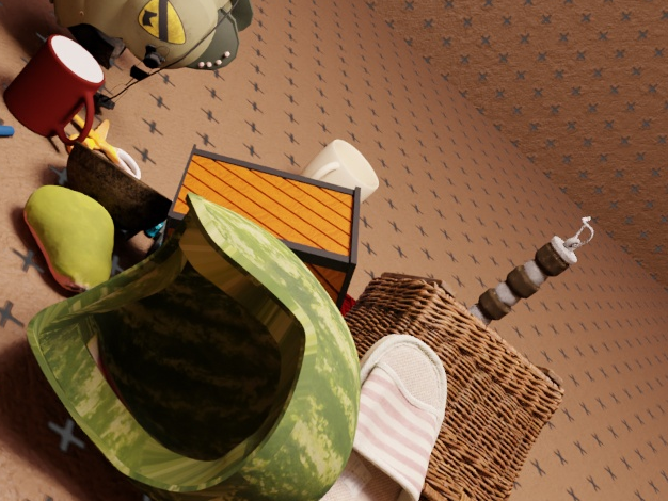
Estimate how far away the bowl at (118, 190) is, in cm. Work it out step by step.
Edges: (69, 155), (165, 219)
Physical size ≈ 11.8 cm
Size in the image = sqrt((165 - 69)^2 + (219 - 155)^2) = 115 px
Focal length ≈ 980 px
Distance from the camera = focal length * physical size / size in the image = 980 * 11.8 / 115 = 100.6 cm
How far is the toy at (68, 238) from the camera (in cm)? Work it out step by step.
Edges: (69, 188), (70, 291)
Physical size ≈ 9.5 cm
Size in the image = sqrt((70 - 69)^2 + (291 - 188)^2) = 103 px
Distance from the camera = focal length * physical size / size in the image = 980 * 9.5 / 103 = 90.4 cm
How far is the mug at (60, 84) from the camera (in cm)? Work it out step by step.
Edges: (91, 55), (29, 130)
Physical size ≈ 10.4 cm
Size in the image = sqrt((91 - 29)^2 + (130 - 55)^2) = 97 px
Distance from the camera = focal length * physical size / size in the image = 980 * 10.4 / 97 = 105.1 cm
